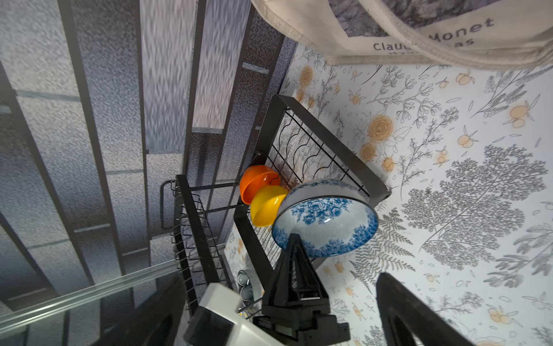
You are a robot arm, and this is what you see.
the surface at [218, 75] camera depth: 44 cm.
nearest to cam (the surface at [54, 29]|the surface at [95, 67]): The surface at [54, 29].
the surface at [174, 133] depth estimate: 48 cm.
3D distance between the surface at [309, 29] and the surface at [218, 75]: 24 cm.
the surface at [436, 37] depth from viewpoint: 19 cm.
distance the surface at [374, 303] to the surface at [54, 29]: 65 cm.
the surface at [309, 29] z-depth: 28 cm.
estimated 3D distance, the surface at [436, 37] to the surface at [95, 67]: 49 cm.
